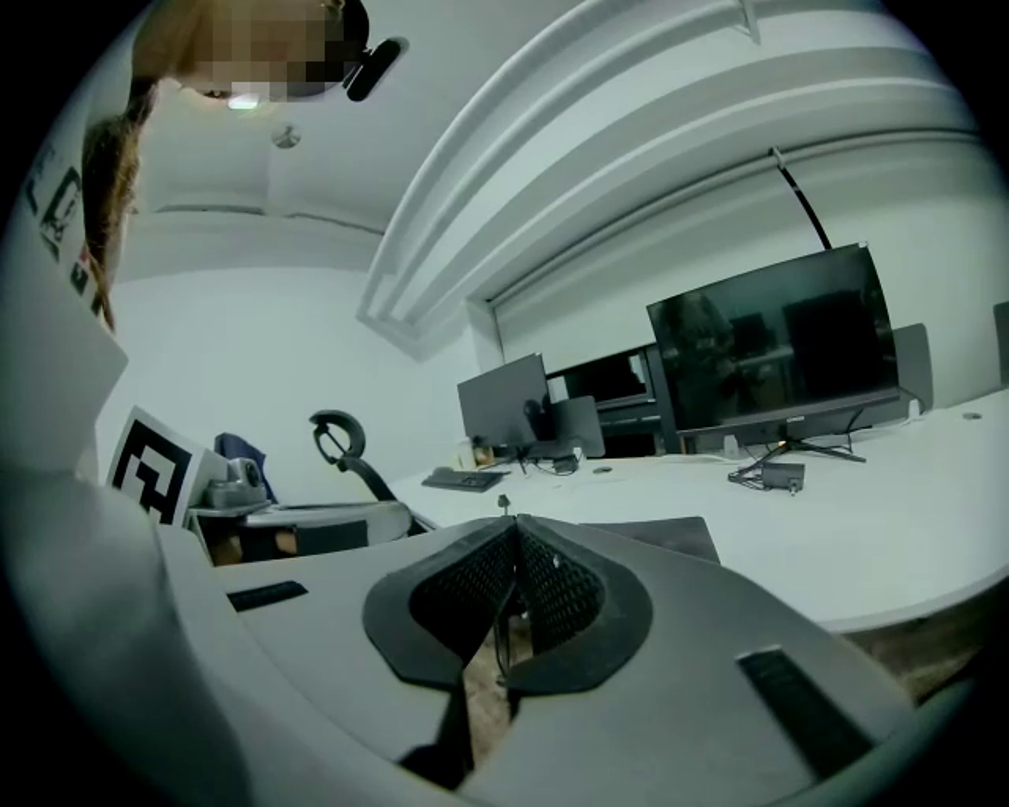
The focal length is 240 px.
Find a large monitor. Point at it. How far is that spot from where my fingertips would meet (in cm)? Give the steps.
Where the fingertips would meet: at (500, 514), depth ≈ 10.7 cm
Large monitor: at (506, 404), depth ≈ 103.3 cm
Forward = object depth - fingertip depth = 103.3 - 10.7 = 92.6 cm
Right of the fingertips ≈ -3.0 cm
Down from the fingertips ≈ -4.7 cm
Total distance = √(forward² + right² + down²) = √(92.6² + (-3.0)² + (-4.7)²) = 92.8 cm
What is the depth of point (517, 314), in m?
1.419
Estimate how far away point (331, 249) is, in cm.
156.6
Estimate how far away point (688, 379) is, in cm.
51.4
